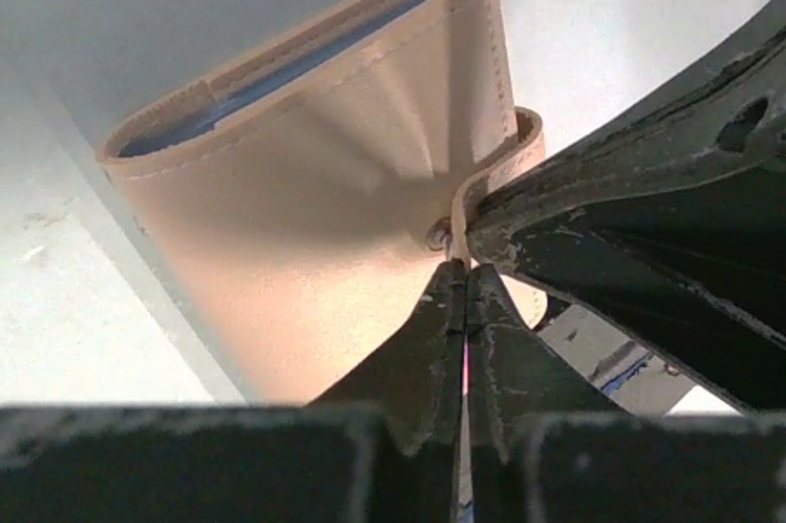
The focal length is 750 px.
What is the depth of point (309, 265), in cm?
14.2
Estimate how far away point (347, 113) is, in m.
0.130
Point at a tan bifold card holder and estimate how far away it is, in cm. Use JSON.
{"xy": [300, 170], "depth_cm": 13.0}
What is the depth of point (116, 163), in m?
0.114
